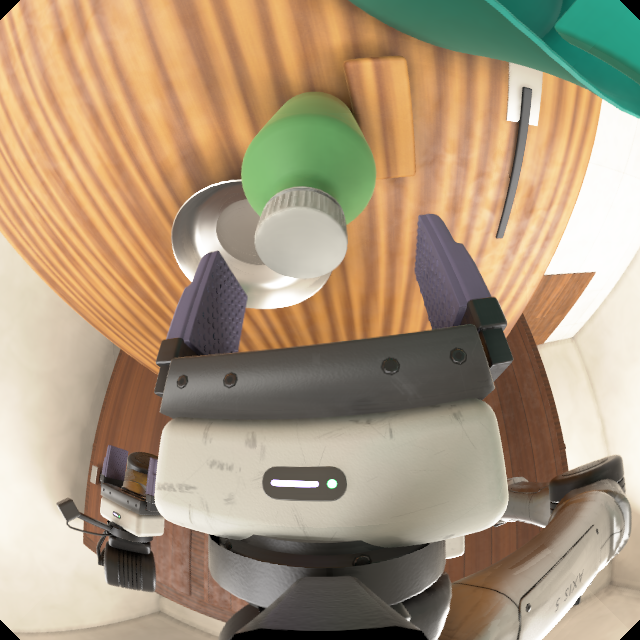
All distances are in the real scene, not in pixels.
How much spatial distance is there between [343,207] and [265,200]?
0.043 meters

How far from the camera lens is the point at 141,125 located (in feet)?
0.673

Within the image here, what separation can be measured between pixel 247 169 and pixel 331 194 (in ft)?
0.186

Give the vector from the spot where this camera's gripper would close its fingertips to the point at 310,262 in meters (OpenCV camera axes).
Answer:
(-0.005, 0.005, -0.012)

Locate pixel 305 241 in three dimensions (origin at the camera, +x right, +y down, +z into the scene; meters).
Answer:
(-0.006, -0.032, 0.106)

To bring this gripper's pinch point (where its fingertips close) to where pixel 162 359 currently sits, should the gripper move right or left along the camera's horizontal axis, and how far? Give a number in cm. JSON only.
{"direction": "left", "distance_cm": 5.9}

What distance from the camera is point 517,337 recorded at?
3.594ft

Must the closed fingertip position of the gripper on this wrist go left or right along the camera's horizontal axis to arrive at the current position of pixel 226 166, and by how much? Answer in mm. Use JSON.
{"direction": "left", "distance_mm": 115}

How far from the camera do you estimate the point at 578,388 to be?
5.583 ft

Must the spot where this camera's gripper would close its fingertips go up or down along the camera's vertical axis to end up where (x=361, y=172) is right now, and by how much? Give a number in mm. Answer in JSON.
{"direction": "up", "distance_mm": 52}

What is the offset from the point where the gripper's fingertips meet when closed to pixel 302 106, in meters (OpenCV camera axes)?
(-0.012, -0.109, 0.005)

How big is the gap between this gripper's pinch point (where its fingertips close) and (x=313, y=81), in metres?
0.221

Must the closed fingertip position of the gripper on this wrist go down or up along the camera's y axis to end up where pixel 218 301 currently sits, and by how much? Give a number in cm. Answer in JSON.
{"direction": "down", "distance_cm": 2.2}

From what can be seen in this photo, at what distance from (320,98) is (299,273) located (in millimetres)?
162

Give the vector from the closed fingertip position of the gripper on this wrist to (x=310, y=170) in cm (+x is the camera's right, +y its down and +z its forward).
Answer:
(-0.5, -4.3, -1.3)

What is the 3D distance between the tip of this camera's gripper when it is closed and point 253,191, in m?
0.060

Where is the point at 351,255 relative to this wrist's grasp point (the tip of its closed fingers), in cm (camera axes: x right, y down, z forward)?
(4.7, -6.8, 26.6)

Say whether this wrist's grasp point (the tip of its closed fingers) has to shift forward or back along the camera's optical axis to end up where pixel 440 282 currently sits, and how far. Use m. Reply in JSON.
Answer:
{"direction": "back", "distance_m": 0.036}

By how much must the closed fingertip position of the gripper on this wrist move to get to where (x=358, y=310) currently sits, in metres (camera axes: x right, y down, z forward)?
(0.074, 0.012, 0.379)

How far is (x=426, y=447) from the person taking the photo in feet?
0.161
